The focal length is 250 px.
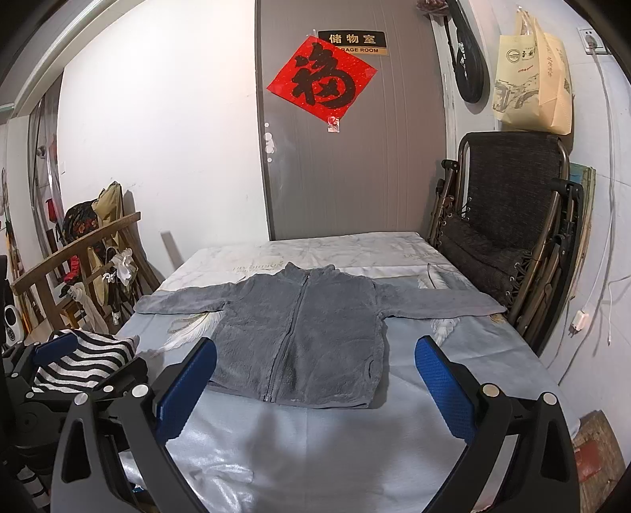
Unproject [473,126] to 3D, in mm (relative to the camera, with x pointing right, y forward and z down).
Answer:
(567, 659, -481)

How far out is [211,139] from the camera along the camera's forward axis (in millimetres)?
892

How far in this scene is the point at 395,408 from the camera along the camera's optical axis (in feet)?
0.960

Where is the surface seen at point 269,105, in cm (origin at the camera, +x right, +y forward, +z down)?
(-18.7, 85.7, -62.1)

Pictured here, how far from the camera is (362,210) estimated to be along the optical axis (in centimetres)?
101.6

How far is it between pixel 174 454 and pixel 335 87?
1165 mm

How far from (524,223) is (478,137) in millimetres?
343

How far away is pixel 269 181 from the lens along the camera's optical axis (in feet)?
3.237

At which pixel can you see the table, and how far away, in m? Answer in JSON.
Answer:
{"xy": [315, 449], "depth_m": 0.245}

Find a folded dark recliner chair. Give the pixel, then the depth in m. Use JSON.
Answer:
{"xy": [510, 226], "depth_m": 0.540}

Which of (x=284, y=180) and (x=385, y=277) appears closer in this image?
(x=385, y=277)

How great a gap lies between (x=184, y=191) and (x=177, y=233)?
0.214 metres

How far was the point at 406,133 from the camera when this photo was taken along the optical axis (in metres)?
0.874

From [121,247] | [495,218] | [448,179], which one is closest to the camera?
[495,218]

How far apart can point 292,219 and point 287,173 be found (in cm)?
20.1

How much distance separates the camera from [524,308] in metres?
0.397

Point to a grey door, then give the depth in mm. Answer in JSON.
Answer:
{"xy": [347, 166], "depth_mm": 948}

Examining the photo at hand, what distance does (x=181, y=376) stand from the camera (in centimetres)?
7.5

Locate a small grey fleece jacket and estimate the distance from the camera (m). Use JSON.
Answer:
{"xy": [303, 333], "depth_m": 0.454}

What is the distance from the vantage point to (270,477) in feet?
0.673

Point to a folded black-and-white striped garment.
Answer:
(84, 361)

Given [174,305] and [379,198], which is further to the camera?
[379,198]
